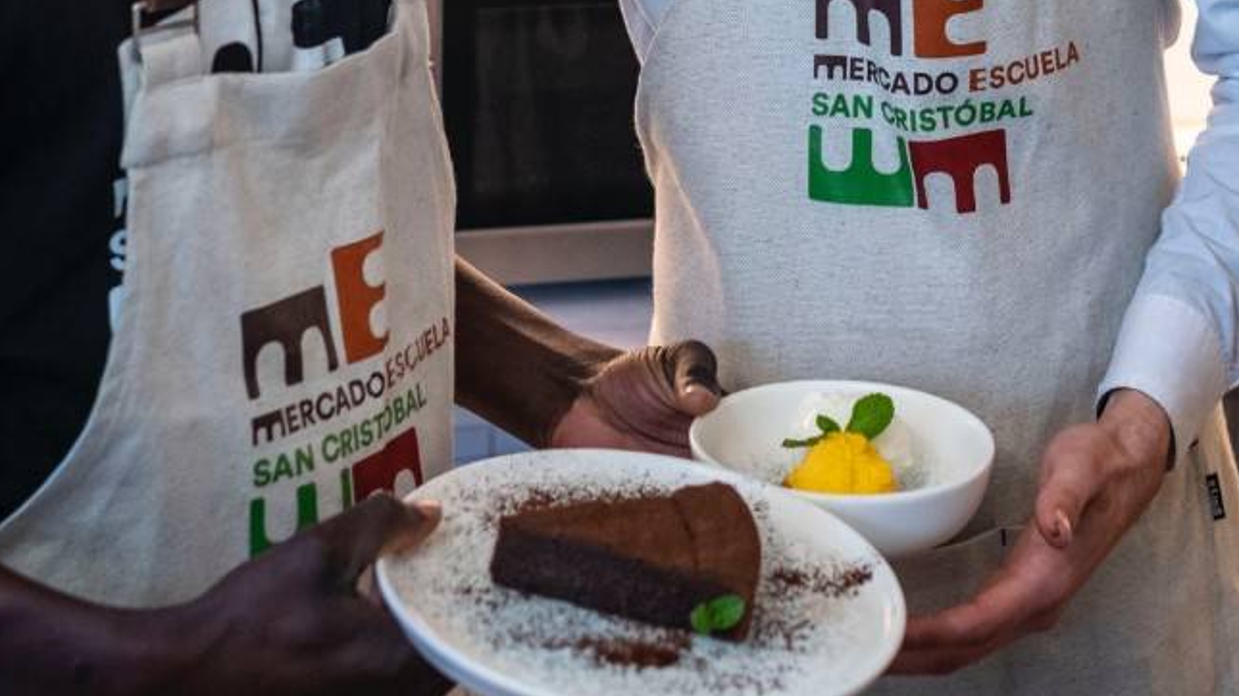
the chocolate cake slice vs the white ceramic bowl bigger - The white ceramic bowl.
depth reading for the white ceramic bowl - 2.2m.
